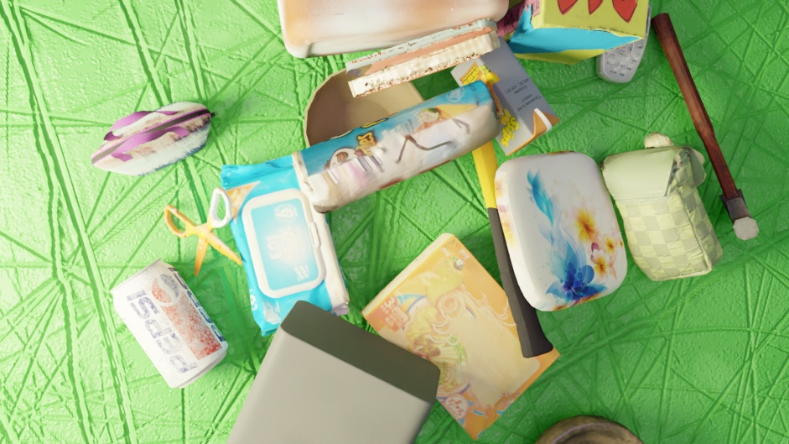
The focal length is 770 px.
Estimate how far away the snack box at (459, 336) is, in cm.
92.7
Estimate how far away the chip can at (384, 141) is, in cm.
86.0
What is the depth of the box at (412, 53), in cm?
85.9
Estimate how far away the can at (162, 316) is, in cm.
88.5
